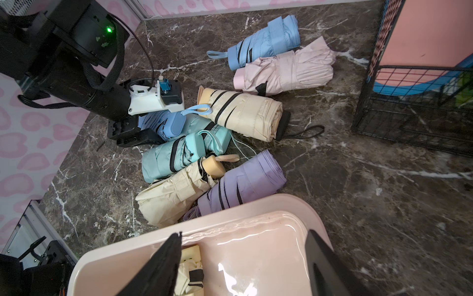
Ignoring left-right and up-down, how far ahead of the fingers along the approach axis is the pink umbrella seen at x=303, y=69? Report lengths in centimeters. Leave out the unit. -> 25.0
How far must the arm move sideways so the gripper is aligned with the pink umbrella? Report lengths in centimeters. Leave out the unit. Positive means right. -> 11.1
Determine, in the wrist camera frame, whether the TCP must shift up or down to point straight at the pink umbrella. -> up
